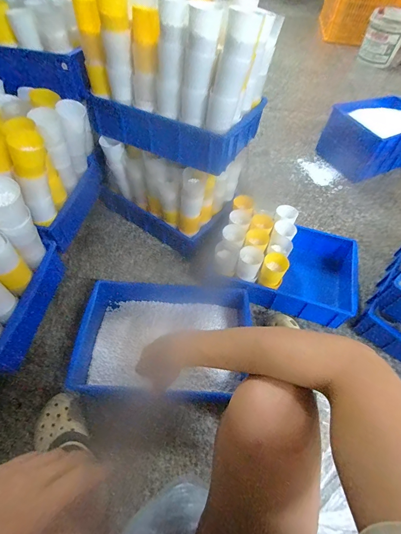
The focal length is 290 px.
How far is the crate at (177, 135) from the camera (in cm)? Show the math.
Endpoints: (91, 125), (258, 128)
Real span ≈ 44.5 cm
Span in the image = √((258 − 91)² + (128 − 125)²) = 167 px
Distance = focal length × real span ÷ span in the image = 290 × 44.5 ÷ 167 = 77.3 cm
